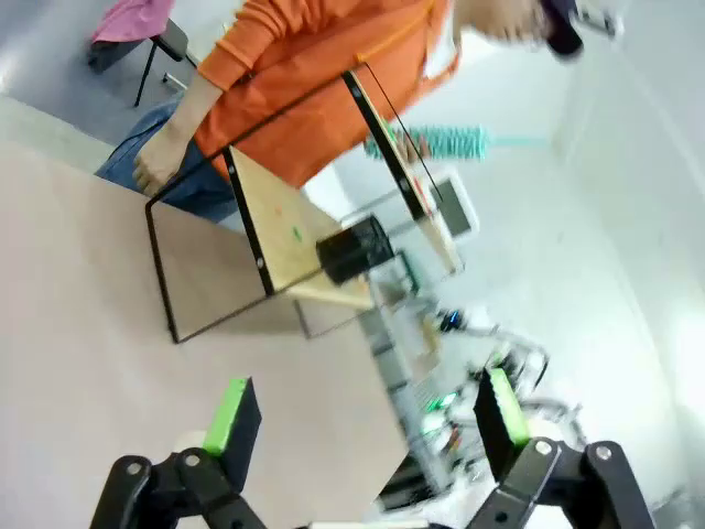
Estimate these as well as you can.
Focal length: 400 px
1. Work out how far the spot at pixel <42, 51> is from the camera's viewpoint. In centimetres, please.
105.1 centimetres.
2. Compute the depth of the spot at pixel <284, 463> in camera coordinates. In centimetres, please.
54.9 centimetres.
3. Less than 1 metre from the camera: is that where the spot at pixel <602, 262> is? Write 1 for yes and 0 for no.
0
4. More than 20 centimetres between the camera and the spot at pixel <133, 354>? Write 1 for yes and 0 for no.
1
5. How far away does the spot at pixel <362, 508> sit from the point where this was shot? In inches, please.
27.2 inches.
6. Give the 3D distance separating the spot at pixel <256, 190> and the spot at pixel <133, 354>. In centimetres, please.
24.6 centimetres.
